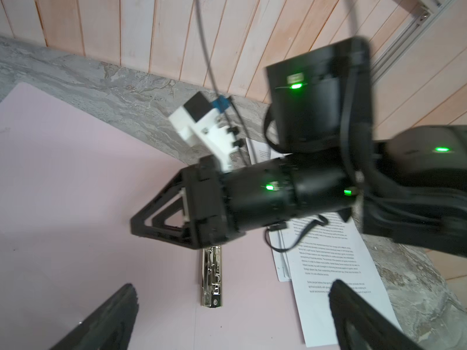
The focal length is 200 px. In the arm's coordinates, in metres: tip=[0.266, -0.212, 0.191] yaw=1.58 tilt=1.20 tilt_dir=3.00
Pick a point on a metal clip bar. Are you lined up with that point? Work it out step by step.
Metal clip bar: at (212, 276)
Where the gripper would land, going straight down: (171, 331)
Error right in the picture ≈ 0.043 m
Error up in the picture ≈ 0.058 m
Picture right, in the arm's axes = (cos(yaw), sin(yaw)) = (cos(1.58), sin(1.58)) = (-0.009, 1.000)
Picture up, in the arm's axes = (-sin(yaw), cos(yaw)) = (-1.000, -0.009)
Move = error right × picture right + error up × picture up = 0.043 × (-0.009, 1.000) + 0.058 × (-1.000, -0.009) = (-0.058, 0.042) m
New position = tip + move = (0.266, -0.212) + (-0.058, 0.042) = (0.208, -0.170) m
Distance to move = √((-0.058)² + 0.042²) = 0.072 m
Lined up (within 0.02 m)? 0.072 ≥ 0.02, so no
